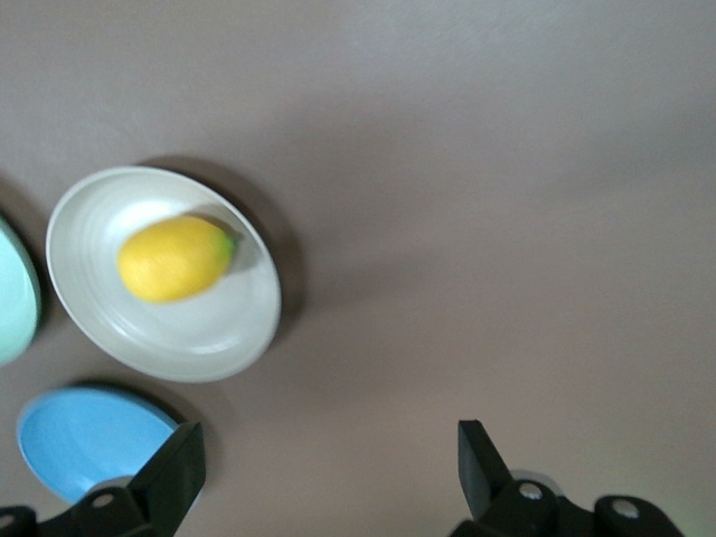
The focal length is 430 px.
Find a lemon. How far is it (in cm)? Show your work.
Pixel: (172, 260)
Opposite edges: (122, 279), (229, 237)
Size in the image = sqrt((229 - 122)^2 + (279 - 237)^2) = 115 px
Physical size: about 8.5 cm
Distance from the camera = focal length * physical size / size in the image = 430 * 8.5 / 115 = 31.8 cm
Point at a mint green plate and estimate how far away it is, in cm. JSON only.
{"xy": [18, 276], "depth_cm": 39.7}
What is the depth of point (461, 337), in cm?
38.8
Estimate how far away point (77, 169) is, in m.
0.361
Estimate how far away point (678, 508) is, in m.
0.447
